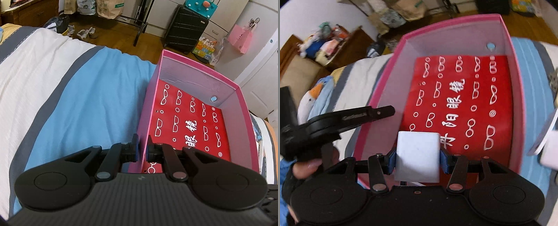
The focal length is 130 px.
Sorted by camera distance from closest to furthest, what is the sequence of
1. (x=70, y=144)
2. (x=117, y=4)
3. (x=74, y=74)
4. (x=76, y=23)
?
(x=70, y=144)
(x=74, y=74)
(x=117, y=4)
(x=76, y=23)

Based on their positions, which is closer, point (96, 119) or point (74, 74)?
point (96, 119)

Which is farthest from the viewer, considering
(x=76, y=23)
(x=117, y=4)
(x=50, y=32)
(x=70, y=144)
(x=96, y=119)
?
(x=76, y=23)

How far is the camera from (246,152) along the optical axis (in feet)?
0.58

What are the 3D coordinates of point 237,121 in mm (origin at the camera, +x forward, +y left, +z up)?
(225, -211, -33)

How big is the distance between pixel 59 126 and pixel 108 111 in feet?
0.32

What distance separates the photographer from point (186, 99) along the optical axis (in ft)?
0.91

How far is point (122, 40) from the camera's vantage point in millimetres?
1165

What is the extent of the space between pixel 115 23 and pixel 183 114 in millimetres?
1549

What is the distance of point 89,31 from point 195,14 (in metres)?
1.04

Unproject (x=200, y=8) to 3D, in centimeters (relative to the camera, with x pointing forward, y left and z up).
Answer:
(89.7, -59.2, 96.3)

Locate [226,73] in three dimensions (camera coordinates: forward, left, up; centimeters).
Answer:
(120.7, -98.0, 38.0)

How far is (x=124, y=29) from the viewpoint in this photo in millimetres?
1312

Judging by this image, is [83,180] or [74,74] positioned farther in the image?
[74,74]

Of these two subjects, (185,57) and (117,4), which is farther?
(117,4)

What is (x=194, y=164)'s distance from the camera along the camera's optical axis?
67 mm

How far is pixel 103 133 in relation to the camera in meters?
0.22

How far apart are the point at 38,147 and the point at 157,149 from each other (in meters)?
0.20

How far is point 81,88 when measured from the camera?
252mm

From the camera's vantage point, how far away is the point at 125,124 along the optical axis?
237mm

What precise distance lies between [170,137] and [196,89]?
0.444 ft

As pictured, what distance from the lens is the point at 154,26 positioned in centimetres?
131.4

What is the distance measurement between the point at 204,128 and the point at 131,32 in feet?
4.60
